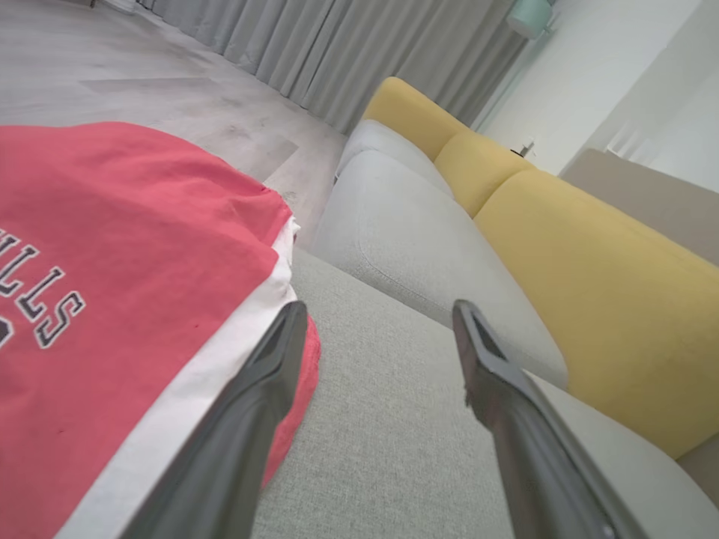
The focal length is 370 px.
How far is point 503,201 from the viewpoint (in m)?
1.478

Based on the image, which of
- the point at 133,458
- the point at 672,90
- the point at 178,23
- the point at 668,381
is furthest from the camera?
the point at 178,23

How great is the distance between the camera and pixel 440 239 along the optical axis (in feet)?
2.760

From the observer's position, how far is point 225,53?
124.63 inches

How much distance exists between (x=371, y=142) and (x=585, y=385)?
1354 mm

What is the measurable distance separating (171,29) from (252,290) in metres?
3.509

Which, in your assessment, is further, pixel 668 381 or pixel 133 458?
pixel 668 381

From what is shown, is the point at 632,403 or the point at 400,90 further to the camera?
the point at 400,90

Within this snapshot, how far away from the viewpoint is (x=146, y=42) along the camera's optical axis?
220.3 centimetres

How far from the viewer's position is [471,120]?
3.414 m

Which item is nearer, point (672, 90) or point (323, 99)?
point (672, 90)

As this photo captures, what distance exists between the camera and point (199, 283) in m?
0.196

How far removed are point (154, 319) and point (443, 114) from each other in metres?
2.778

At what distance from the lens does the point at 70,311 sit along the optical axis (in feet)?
0.513

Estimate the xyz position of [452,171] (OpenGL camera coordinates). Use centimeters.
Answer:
(55.3, 58.2, -215.6)

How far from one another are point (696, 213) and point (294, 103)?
10.018ft

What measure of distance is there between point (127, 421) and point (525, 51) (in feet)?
12.463

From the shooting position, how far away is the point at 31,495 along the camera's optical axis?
12.2cm

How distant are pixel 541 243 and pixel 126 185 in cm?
115.9

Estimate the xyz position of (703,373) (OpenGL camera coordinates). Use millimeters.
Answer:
(648, -194, -624)

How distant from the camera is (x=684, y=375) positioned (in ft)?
2.073

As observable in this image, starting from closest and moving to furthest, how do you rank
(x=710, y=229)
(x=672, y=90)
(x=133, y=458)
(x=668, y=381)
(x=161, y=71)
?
1. (x=133, y=458)
2. (x=668, y=381)
3. (x=710, y=229)
4. (x=672, y=90)
5. (x=161, y=71)

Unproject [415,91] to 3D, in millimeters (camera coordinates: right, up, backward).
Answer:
(396, 1254, -2597)
